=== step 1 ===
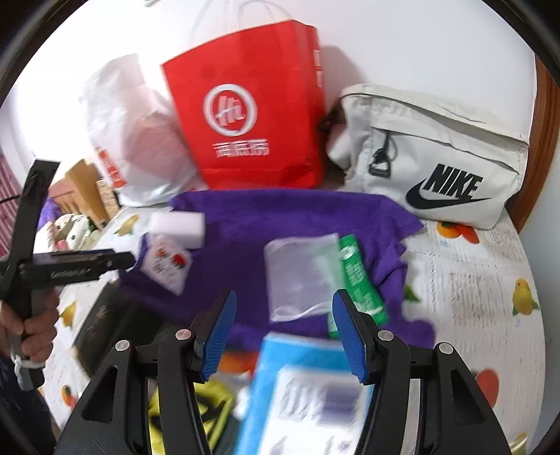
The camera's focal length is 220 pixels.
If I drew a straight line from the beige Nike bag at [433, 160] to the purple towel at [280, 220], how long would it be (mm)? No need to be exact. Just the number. 230
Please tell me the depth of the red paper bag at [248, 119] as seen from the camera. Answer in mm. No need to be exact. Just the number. 269
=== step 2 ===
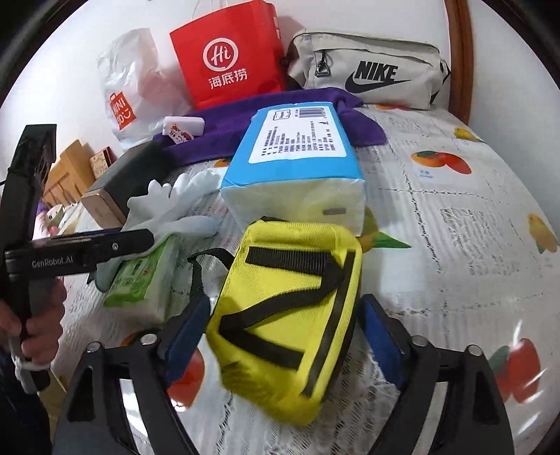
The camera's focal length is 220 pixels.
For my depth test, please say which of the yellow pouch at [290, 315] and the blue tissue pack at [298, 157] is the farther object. blue tissue pack
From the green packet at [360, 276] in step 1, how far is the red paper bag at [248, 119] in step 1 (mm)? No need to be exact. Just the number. 252
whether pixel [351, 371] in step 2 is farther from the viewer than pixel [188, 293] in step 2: No.
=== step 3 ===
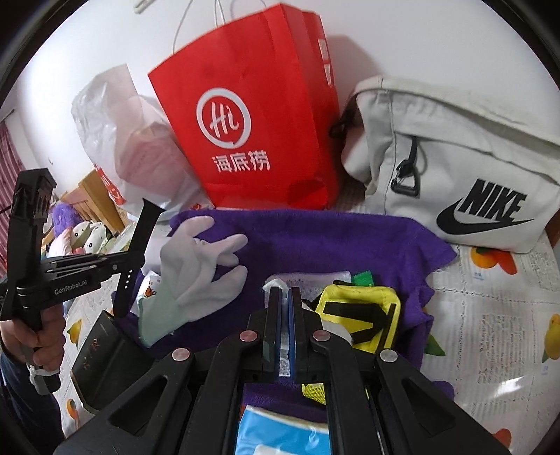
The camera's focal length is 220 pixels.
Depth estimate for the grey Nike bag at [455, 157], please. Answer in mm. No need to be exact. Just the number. 149
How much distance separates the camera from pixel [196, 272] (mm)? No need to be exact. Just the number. 208
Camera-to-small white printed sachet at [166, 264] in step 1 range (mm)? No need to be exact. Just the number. 243
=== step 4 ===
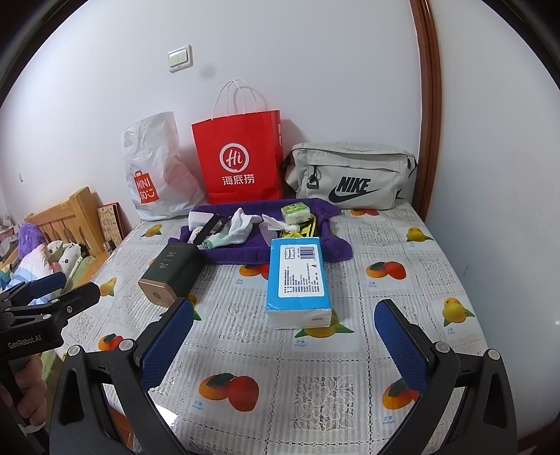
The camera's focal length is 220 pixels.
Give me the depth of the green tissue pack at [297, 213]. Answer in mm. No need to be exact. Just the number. 450
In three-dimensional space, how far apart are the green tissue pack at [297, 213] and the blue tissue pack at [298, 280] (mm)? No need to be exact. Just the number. 179
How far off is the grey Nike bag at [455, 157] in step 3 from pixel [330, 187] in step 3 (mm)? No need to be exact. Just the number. 162
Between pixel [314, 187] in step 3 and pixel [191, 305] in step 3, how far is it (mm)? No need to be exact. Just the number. 197
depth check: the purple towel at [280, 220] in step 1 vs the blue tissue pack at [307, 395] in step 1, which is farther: purple towel
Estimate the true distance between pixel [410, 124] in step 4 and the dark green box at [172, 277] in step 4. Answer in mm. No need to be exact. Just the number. 787
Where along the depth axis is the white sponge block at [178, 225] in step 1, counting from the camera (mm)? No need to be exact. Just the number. 275
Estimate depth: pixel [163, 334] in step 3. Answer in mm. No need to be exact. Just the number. 175
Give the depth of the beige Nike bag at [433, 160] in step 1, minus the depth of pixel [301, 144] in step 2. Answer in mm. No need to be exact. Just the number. 74
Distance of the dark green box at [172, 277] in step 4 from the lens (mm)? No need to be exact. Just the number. 329
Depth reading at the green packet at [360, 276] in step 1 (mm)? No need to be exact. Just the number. 216
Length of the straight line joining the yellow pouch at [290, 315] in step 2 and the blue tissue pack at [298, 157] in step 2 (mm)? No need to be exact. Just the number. 92
